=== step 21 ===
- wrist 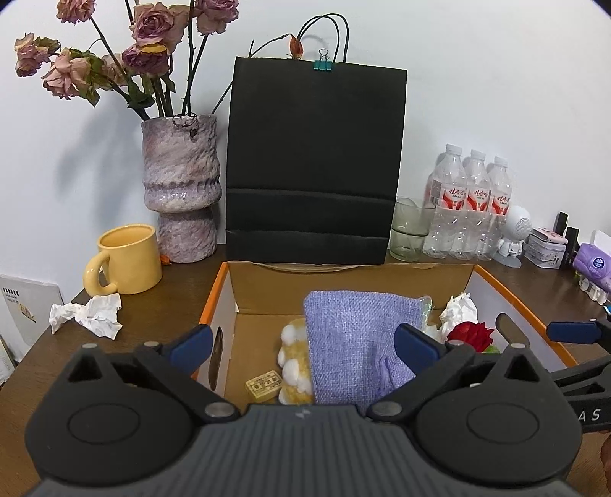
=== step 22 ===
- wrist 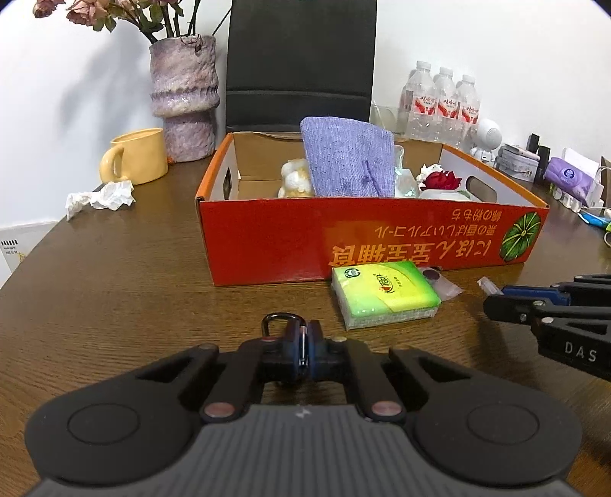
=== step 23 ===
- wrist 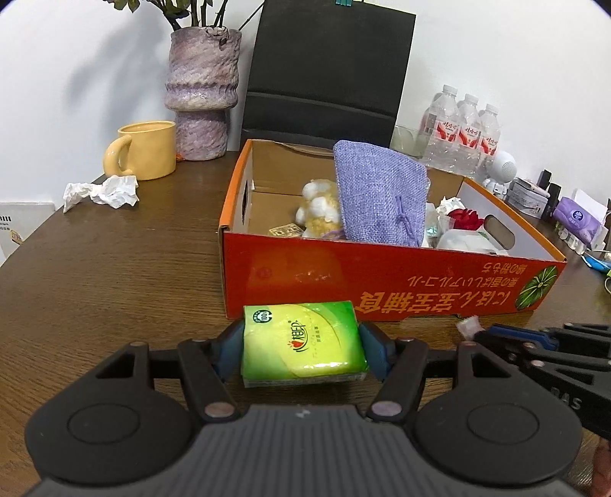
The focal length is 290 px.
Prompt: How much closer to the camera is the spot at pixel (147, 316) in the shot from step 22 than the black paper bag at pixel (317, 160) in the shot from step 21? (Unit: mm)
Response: 212 millimeters

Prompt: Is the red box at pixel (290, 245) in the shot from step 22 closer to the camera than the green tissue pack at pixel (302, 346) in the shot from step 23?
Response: nope

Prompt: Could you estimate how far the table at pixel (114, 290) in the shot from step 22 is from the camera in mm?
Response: ~198 millimeters

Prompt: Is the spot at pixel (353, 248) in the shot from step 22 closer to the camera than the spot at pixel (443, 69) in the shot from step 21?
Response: yep

